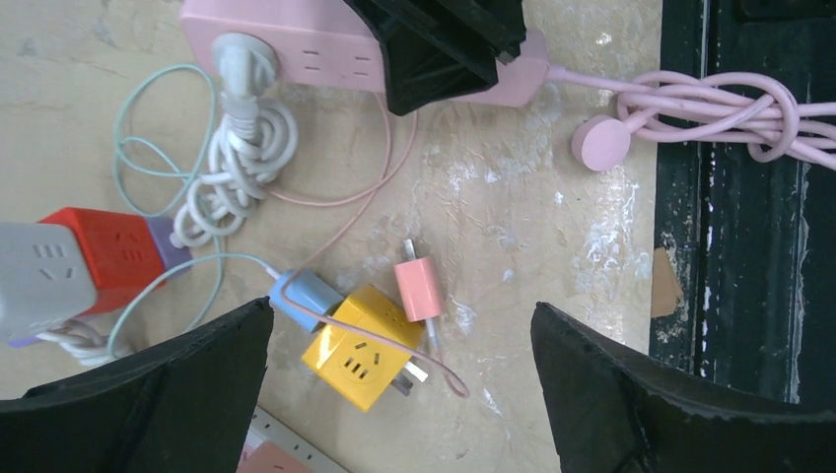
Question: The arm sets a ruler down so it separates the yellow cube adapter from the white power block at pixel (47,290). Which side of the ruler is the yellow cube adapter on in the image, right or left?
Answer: Right

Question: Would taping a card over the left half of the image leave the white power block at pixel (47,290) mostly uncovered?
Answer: No

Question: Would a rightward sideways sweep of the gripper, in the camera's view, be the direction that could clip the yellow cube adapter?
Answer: No

